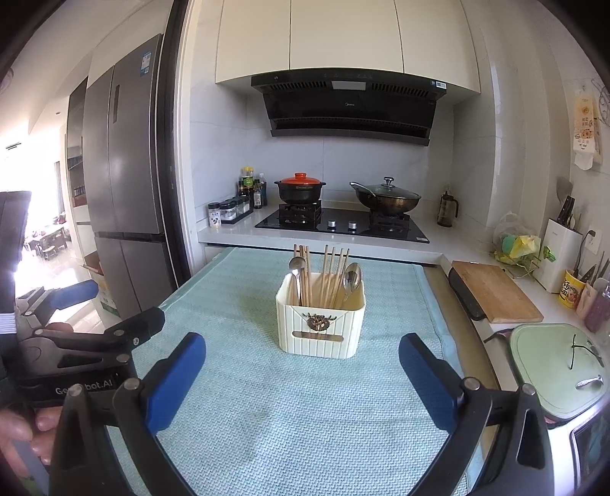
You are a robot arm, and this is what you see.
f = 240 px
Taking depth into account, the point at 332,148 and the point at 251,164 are 0.51 m apart.
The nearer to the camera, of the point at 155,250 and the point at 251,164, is the point at 155,250.
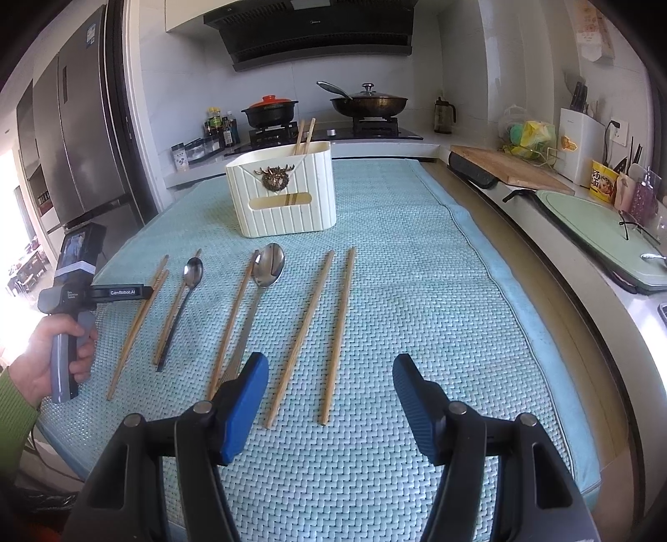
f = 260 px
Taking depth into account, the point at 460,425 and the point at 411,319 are 0.18 m apart.
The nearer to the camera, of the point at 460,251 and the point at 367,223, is the point at 460,251.
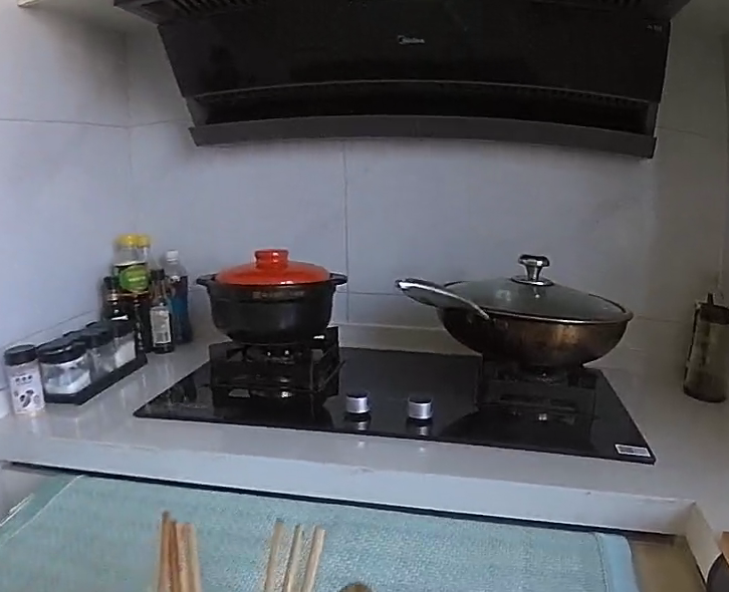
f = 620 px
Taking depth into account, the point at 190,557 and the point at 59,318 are 0.83 m apart.
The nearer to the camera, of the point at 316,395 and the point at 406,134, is the point at 316,395.
